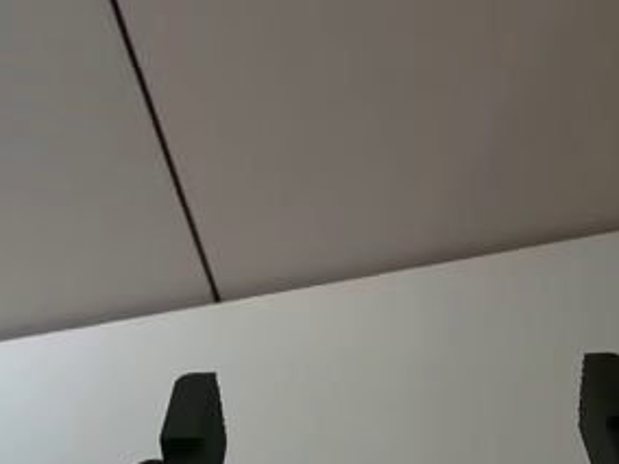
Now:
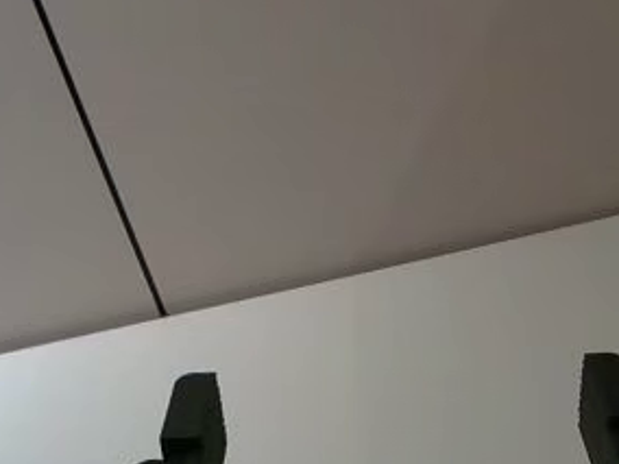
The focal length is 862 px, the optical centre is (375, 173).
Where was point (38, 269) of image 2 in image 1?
[96, 250]
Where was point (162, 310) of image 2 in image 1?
[216, 296]
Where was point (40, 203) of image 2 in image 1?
[101, 185]
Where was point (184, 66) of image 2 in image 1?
[248, 53]
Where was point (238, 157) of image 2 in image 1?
[299, 147]
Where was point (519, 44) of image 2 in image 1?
[590, 41]
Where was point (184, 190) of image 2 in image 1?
[243, 177]
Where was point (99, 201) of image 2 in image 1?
[158, 185]
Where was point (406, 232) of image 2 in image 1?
[465, 227]
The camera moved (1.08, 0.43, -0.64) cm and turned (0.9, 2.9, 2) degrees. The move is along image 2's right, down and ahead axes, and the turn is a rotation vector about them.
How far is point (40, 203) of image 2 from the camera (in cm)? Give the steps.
Same point in image 1: (101, 185)
Lens distortion: small
With the camera's turn undone = (101, 185) rotated by (-0.9, -2.9, -2) degrees = (53, 209)
Disparity in x = 53 - 40 = 13 px
Pixels from centre = 53 - 375 = -322 px
Depth = (focal length · move right - pixels from centre · move ahead) / disparity = (862 · 1.08 - (-322) · (-0.64)) / 13 = (930.96 - 206.08) / 13 = 724.88 / 13 = 55.8 cm
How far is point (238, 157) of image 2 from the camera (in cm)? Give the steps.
Same point in image 1: (299, 147)
Lens distortion: small
With the camera's turn undone = (299, 147) rotated by (-0.9, -2.9, -2) degrees = (254, 164)
Disparity in x = 254 - 238 = 16 px
Pixels from centre = 254 - 375 = -121 px
Depth = (focal length · move right - pixels from centre · move ahead) / disparity = (862 · 1.08 - (-121) · (-0.64)) / 16 = (930.96 - 77.44) / 16 = 853.52 / 16 = 53.3 cm
